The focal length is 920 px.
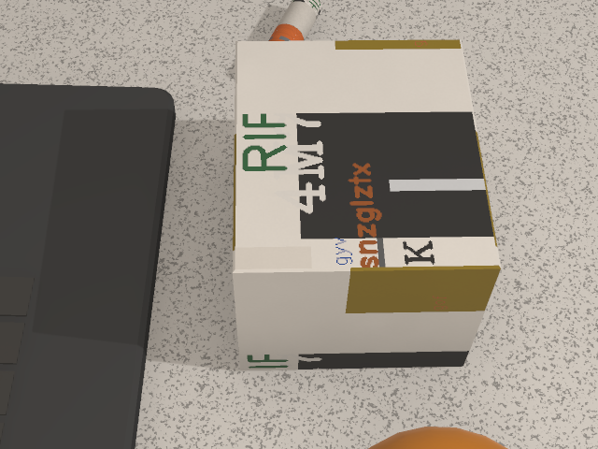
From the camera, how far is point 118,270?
0.348 meters

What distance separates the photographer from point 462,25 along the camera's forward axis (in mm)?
440

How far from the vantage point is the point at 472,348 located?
346 mm

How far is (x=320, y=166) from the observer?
11.91 inches

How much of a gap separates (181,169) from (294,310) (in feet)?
0.371

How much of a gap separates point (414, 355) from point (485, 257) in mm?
63

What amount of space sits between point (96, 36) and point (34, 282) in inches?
5.53

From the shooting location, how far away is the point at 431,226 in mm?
290

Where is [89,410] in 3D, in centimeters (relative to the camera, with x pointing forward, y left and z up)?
(31.7, 7.2, -6.4)

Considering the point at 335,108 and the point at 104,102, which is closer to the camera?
the point at 335,108

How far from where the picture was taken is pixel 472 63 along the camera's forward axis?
427 mm

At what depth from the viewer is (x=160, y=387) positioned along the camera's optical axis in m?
0.335

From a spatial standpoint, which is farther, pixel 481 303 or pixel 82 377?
pixel 82 377

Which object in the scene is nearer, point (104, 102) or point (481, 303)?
point (481, 303)

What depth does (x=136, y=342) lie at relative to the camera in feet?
1.087

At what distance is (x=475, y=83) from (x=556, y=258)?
0.314 feet

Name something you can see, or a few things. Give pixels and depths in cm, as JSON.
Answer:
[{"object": "box", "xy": [358, 206], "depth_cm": 29.4}]

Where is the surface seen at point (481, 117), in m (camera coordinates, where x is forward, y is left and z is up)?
(0.409, -0.081, 0.047)
